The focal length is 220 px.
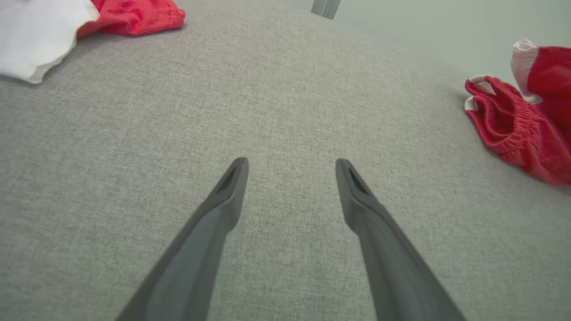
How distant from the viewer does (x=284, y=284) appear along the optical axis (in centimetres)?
12.1

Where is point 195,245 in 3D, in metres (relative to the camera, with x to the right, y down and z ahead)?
(-0.027, 0.028, 0.064)

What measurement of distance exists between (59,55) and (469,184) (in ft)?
1.15

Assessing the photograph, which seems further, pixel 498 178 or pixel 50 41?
pixel 498 178

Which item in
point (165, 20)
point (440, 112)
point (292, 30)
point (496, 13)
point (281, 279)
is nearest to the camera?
point (281, 279)

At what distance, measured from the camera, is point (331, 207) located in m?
0.15

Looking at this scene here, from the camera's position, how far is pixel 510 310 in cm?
14.7

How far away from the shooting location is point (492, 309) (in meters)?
0.14

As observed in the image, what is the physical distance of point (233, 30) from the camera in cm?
23.8

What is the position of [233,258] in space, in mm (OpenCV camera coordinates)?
(-29, 59, 120)

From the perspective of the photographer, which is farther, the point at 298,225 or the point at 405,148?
the point at 405,148

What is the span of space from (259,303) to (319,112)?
14.9cm

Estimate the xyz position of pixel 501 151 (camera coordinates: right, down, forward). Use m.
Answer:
(0.229, -0.002, 0.219)

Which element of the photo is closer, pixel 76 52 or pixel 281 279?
pixel 281 279

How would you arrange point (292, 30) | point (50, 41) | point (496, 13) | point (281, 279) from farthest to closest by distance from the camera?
point (496, 13), point (292, 30), point (50, 41), point (281, 279)

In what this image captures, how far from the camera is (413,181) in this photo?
178 millimetres

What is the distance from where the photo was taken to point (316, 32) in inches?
11.68

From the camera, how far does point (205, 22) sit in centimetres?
23.4

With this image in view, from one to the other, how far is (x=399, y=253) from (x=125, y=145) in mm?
157

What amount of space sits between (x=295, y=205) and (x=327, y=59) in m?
0.19

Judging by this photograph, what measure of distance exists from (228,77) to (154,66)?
0.06 meters

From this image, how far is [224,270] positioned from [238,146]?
0.260 feet

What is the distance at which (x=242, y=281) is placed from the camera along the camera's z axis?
0.12 m
